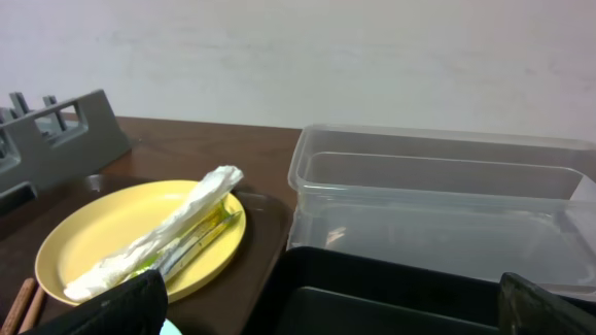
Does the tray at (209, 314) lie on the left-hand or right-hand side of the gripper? left
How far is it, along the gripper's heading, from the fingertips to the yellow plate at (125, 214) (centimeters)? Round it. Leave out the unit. 25
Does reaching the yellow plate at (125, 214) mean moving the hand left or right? left
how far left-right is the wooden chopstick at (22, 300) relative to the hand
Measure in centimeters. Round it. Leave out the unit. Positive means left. +25
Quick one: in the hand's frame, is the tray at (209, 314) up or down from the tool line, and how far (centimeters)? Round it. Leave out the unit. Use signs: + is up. -15
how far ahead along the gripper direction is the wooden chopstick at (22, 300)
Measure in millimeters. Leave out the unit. 133
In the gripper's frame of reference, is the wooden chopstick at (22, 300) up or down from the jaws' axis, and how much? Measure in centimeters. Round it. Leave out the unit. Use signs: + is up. -13
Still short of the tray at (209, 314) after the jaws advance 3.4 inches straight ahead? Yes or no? Yes.
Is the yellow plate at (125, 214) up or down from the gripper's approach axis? down
